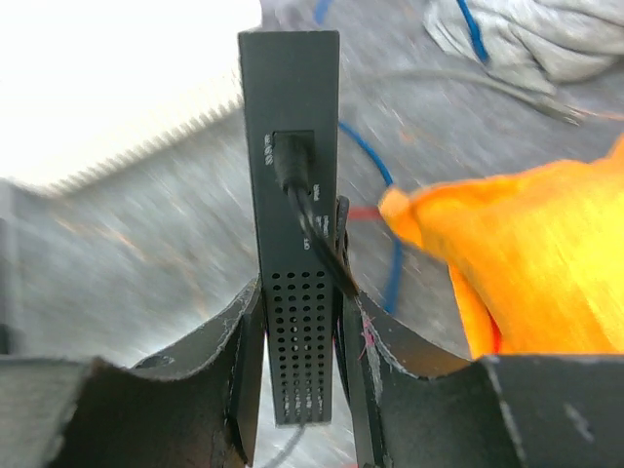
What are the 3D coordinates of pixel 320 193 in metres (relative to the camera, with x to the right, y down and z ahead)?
(0.003, -0.013, 0.121)

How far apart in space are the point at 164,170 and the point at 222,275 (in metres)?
0.149

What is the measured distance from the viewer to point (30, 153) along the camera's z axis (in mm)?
365

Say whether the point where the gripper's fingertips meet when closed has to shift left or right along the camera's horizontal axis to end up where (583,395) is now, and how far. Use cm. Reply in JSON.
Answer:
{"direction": "right", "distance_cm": 2.5}

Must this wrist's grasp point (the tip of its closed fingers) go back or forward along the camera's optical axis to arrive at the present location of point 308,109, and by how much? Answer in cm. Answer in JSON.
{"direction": "back", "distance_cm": 3.9}

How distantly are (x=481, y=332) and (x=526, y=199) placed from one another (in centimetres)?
10.8

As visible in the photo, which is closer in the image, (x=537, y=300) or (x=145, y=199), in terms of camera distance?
(x=537, y=300)

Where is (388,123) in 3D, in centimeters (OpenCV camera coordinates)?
(8.4, -11.9, 40.7)

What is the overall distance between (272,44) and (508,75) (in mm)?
384

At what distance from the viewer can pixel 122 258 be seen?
15.51 inches

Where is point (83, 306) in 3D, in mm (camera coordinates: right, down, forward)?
(-229, 72, 381)

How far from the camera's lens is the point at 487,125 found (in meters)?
0.389

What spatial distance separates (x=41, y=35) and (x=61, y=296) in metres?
0.291

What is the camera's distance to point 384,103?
1.370 feet

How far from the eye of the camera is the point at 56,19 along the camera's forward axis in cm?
42.6

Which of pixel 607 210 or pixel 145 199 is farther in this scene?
pixel 145 199

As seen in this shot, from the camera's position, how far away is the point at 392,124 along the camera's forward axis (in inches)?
15.99

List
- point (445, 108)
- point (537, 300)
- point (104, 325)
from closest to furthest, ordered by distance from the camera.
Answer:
point (537, 300) < point (104, 325) < point (445, 108)

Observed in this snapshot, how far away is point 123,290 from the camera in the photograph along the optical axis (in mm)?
381

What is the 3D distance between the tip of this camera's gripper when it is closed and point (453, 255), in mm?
171

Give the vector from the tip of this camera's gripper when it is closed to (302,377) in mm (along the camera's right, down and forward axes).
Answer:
(-1, 37, 4)

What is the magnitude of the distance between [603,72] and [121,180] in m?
0.532

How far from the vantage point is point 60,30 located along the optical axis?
421mm

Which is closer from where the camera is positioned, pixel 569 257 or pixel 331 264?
pixel 331 264

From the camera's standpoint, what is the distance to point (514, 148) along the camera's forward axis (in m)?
0.376

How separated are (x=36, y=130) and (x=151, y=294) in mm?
199

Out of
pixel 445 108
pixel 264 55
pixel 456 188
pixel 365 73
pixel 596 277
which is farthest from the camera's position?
pixel 365 73
